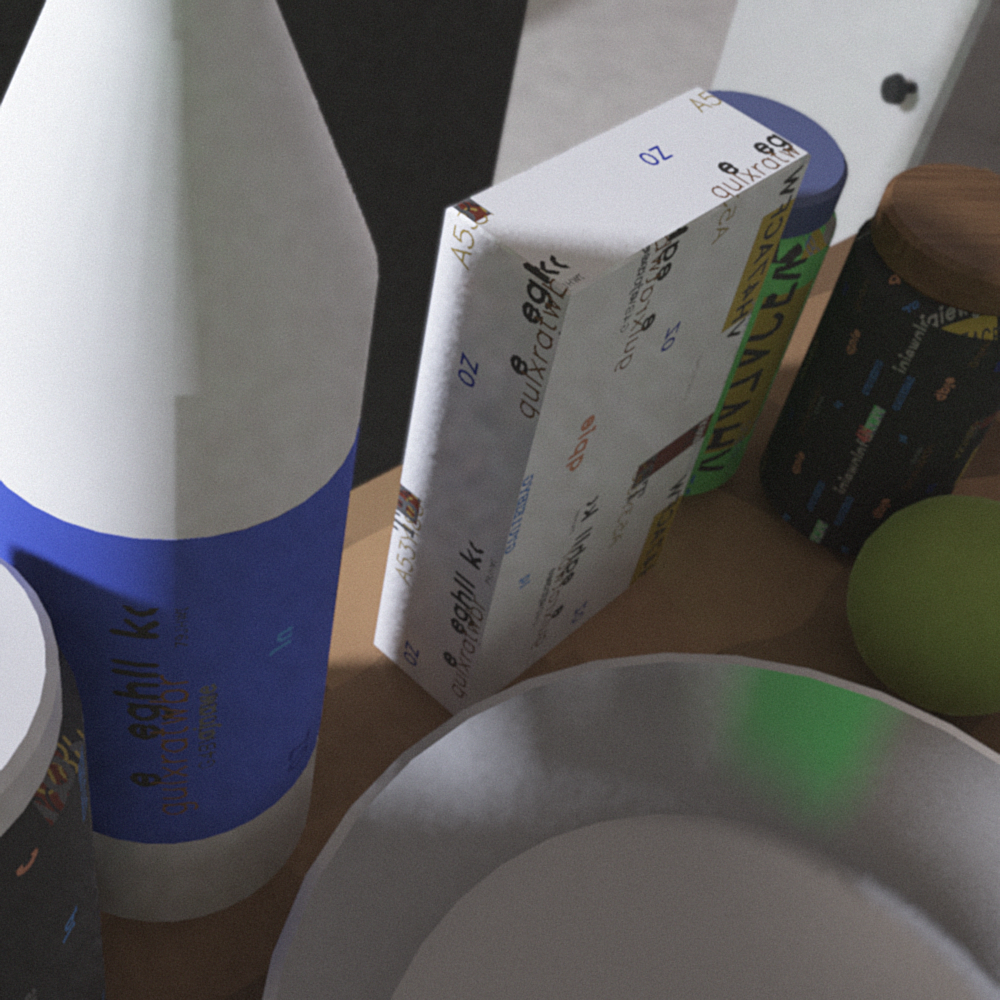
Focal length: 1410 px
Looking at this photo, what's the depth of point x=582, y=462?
36.7 cm.
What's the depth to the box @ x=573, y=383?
33.2 cm.
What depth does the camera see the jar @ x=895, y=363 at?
43.0 cm.
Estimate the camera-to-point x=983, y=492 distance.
53.0 cm.
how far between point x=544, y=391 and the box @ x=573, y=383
1.2 cm.
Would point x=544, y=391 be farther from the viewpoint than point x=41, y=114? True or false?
True.
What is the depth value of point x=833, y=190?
41.7 cm.
